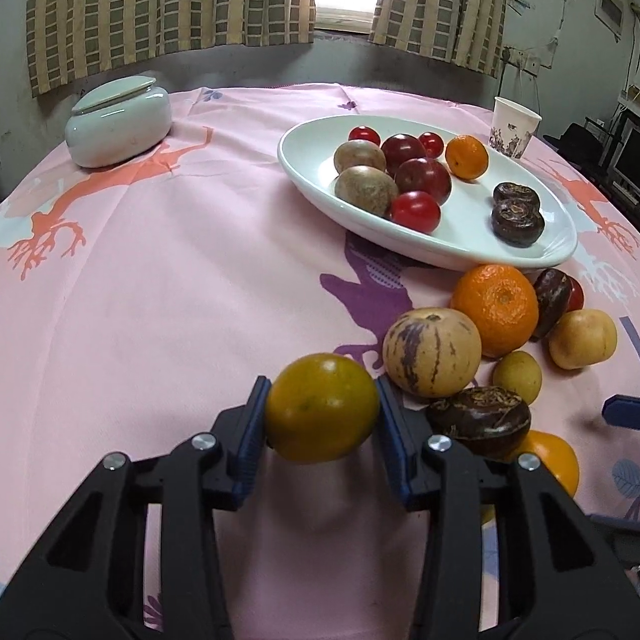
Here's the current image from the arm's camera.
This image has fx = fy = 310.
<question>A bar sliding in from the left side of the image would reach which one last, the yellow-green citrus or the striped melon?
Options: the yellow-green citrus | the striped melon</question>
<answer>the striped melon</answer>
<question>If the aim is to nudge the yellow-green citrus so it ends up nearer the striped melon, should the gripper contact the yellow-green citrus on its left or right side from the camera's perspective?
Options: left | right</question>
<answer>left</answer>
